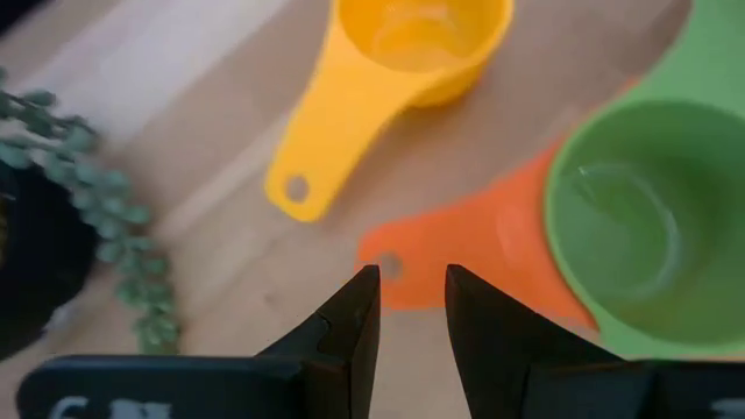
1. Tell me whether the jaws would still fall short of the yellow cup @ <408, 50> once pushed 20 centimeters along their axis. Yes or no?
No.
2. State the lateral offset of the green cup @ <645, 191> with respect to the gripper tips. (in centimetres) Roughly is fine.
Right by 10 centimeters.
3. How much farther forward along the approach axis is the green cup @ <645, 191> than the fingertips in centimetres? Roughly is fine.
5 centimeters.
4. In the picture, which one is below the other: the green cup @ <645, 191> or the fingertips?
The fingertips.
